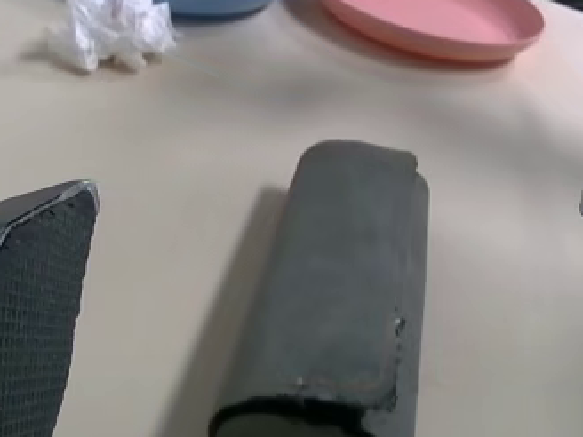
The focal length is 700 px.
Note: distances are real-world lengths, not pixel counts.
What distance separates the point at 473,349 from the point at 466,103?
0.23 meters

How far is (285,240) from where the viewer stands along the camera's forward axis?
10.95 inches

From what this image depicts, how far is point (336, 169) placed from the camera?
12.44 inches

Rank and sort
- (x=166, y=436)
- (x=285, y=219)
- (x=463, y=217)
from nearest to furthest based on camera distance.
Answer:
(x=166, y=436) < (x=285, y=219) < (x=463, y=217)

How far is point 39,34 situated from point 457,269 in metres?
0.29

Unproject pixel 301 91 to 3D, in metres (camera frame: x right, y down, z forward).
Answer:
(0.006, -0.080, 0.435)

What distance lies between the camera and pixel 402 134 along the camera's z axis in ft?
1.36

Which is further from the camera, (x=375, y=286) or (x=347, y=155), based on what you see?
(x=347, y=155)

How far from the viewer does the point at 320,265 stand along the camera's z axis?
0.27 meters

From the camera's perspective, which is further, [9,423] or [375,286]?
[375,286]

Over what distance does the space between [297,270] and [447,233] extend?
4.28 inches

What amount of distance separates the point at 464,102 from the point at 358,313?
267mm

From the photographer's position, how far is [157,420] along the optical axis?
9.13 inches

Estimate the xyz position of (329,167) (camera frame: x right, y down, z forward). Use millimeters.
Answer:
(17, -23, 316)

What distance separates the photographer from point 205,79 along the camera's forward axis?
0.42 metres

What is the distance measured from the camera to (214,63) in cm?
44.2

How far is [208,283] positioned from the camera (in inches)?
11.19

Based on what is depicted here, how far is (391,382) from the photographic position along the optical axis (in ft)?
0.71

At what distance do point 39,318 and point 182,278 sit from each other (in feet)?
0.67

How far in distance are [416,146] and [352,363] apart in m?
0.21

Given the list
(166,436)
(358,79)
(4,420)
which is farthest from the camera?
(358,79)

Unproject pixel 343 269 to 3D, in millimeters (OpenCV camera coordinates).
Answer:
(19, 18, 264)

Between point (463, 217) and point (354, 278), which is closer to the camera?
point (354, 278)
